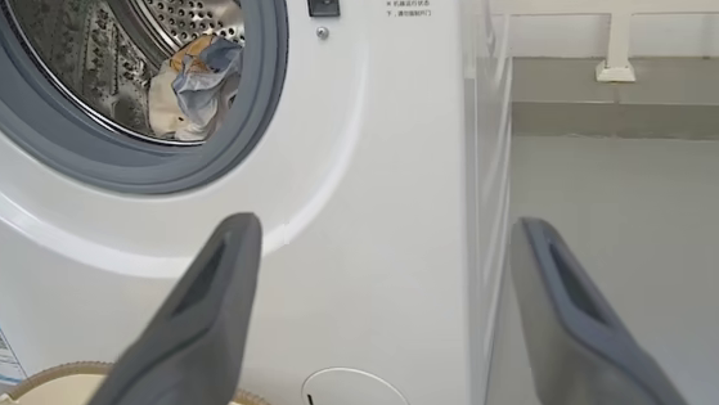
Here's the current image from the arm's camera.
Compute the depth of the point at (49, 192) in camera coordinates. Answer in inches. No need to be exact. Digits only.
23
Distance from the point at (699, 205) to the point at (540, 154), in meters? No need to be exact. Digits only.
0.28
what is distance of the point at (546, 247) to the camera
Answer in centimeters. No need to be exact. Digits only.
9
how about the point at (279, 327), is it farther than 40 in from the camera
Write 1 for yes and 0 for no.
0
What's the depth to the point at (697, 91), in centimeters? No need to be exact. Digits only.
112
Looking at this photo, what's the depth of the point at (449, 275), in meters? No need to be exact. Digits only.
0.48
